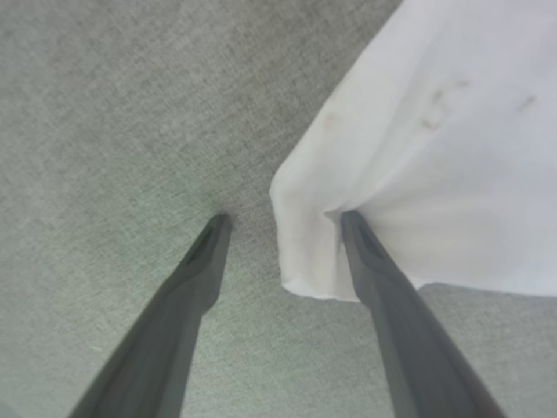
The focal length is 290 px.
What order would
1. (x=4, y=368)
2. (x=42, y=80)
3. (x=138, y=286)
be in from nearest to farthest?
(x=42, y=80), (x=138, y=286), (x=4, y=368)

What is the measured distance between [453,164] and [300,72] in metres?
0.054

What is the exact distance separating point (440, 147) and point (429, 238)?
3.2cm

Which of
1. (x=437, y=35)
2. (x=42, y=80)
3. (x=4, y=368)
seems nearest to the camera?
(x=437, y=35)

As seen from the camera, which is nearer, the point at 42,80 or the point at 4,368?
the point at 42,80

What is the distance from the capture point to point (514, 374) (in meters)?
0.113

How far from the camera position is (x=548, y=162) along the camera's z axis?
0.074 m

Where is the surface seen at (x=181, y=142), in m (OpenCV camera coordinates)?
(-0.032, -0.022, 0.096)

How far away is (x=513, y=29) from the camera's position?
0.062 meters

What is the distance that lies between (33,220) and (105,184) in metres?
0.040

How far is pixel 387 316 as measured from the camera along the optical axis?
2.57 inches

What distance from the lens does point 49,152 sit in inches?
4.09

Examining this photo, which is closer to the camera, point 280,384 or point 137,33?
point 137,33

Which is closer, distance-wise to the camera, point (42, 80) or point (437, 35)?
point (437, 35)

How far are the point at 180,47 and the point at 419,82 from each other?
69mm

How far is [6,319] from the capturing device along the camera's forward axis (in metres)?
0.148

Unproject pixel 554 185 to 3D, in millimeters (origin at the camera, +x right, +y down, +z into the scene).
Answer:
(82, -7, 76)

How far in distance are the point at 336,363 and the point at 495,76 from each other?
4.87 inches

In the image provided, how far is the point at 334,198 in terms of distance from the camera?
0.094 metres

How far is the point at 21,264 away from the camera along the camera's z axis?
0.129 m

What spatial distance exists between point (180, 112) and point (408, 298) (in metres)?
0.085

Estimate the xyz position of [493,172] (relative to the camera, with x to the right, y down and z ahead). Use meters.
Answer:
(0.066, -0.011, 0.081)

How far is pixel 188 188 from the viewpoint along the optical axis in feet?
0.339
